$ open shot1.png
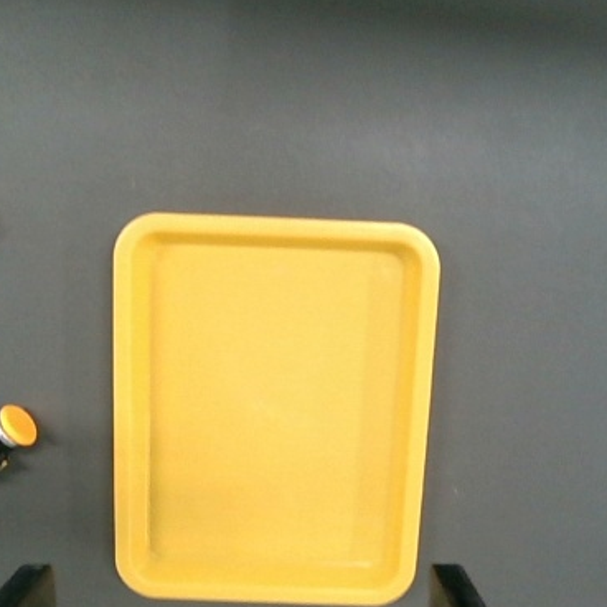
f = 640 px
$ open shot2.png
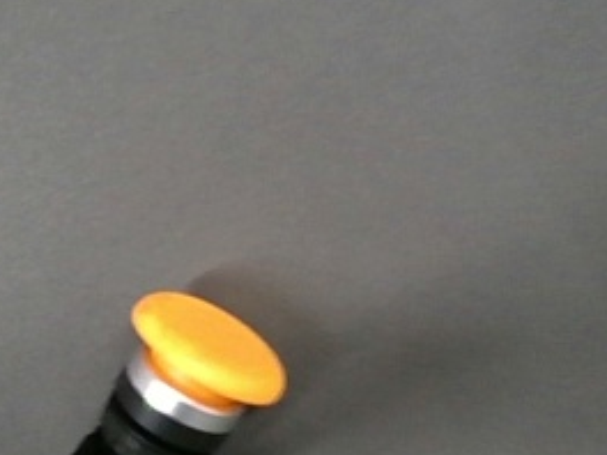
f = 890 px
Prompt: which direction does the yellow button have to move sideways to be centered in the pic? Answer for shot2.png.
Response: right

